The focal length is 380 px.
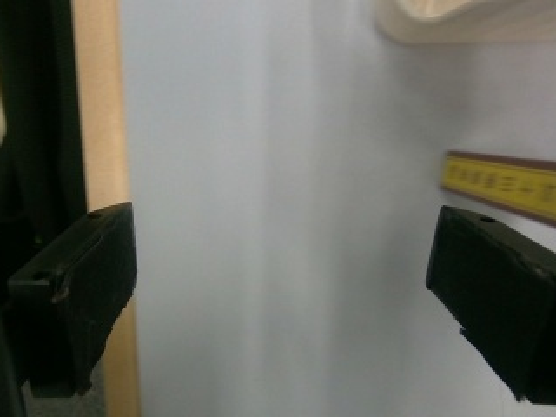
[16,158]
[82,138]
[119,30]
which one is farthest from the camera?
[16,158]

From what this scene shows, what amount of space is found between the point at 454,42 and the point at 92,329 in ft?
0.722

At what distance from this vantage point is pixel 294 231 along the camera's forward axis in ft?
0.753

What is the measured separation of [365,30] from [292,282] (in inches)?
5.91

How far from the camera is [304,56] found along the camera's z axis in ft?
0.692

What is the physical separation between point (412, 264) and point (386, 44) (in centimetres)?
12.9

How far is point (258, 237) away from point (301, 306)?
0.052 meters

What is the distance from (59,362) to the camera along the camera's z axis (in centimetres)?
6.3

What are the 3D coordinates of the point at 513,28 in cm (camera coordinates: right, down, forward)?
(11.1, -8.6, 18.9)

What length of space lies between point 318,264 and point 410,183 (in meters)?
0.072

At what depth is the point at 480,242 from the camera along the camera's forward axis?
8.2cm

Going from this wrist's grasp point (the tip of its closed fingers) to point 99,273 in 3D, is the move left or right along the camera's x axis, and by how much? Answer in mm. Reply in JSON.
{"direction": "left", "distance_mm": 35}

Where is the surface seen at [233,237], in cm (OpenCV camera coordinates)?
(-2.7, 1.7, 22.8)

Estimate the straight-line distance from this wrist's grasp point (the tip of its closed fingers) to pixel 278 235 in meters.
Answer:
0.117

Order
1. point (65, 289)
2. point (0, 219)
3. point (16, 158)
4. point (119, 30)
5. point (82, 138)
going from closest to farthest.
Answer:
point (65, 289) < point (119, 30) < point (82, 138) < point (16, 158) < point (0, 219)

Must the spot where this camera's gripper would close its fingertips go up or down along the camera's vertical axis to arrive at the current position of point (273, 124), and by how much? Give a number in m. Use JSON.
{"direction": "up", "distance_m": 0.055}

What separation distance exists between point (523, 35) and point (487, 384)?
20.8 cm

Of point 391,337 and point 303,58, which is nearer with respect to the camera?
point 303,58

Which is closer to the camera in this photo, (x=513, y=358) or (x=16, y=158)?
(x=513, y=358)

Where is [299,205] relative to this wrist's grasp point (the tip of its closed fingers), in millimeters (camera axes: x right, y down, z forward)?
(14, -8, 114)

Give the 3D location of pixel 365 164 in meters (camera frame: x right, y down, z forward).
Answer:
(0.050, -0.026, 0.224)

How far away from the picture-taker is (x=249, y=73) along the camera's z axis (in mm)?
211

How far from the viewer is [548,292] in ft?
0.216

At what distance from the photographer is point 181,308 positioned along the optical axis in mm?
235

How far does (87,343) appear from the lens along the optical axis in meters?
0.069

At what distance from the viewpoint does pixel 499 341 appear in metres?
0.077
